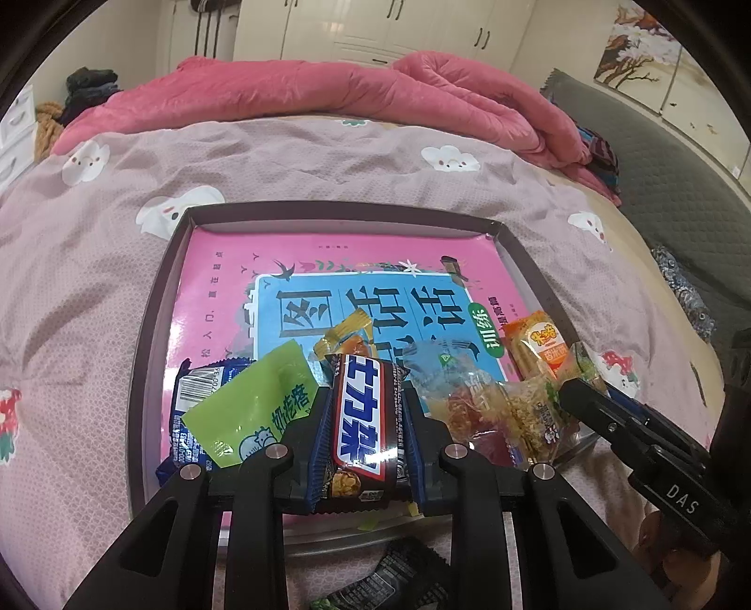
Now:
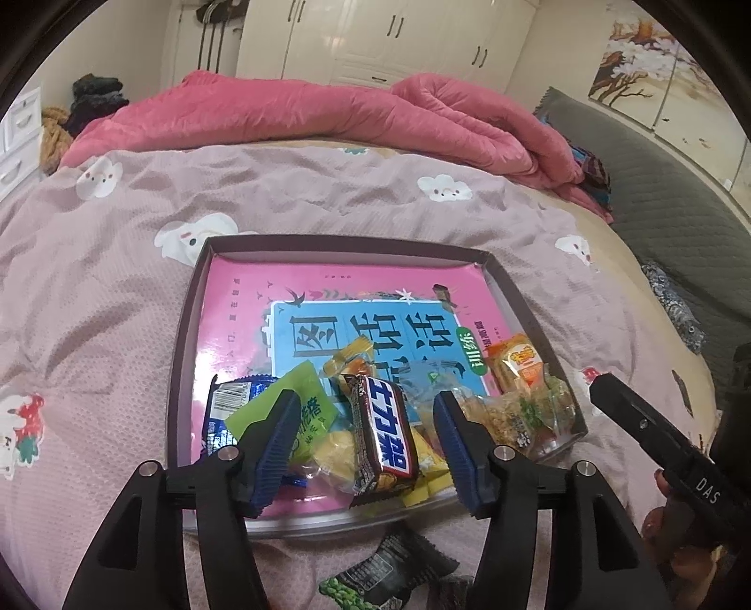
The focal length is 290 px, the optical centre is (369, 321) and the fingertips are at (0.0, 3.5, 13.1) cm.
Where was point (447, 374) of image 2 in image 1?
[459, 356]
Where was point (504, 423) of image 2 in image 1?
[530, 414]
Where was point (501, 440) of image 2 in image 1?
[525, 435]
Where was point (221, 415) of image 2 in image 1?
[186, 406]
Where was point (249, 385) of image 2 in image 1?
[222, 370]
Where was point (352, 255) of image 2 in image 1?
[349, 223]
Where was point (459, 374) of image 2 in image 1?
[473, 356]
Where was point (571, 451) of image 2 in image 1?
[594, 448]
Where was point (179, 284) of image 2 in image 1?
[155, 260]
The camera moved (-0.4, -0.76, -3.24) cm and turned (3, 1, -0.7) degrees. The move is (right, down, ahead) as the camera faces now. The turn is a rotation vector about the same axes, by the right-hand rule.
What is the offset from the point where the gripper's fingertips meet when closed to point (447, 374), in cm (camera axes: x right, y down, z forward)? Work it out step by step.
Match in image 1: (459, 356)
Lens distortion: small
With the camera's turn undone = (459, 356) rotated by (-3, -1, 0.7) degrees = (454, 372)
Shift in x = 454 - 447 = 7 px, too small to triangulate
Estimated depth ≈ 18.8 cm
Right of the camera ≈ 5.2 cm
Down from the camera ≈ 3.5 cm
From the fingertips = (right, down, depth) - fingertips = (5.2, 3.5, 18.8) - (0.0, 3.5, 13.1) = (5.2, 0.0, 5.7) cm
Between the fingers? no
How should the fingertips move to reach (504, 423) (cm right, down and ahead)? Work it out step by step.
Match in image 1: (530, 414)
Lens distortion: too large to triangulate
Estimated depth ≈ 15.7 cm
Right of the camera ≈ 8.3 cm
Down from the camera ≈ 6.2 cm
From the fingertips = (right, down, depth) - fingertips = (8.3, 6.2, 15.7) - (0.0, 3.5, 13.1) = (8.3, 2.7, 2.6) cm
Between the fingers? no
